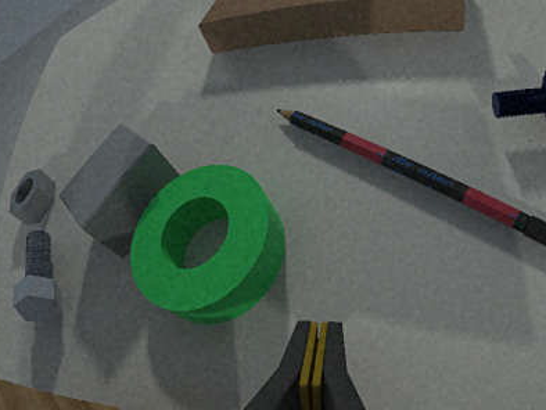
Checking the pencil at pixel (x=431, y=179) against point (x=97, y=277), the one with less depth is the pencil at pixel (x=431, y=179).
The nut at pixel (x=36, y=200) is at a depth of 225 millimetres.
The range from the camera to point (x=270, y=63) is 227 millimetres.
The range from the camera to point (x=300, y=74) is 211 millimetres.
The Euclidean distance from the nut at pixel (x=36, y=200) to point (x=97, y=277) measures 87 millimetres.
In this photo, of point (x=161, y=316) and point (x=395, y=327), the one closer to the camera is point (x=395, y=327).
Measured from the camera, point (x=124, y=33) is 349 millimetres away.
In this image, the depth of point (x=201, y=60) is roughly 258 millimetres.
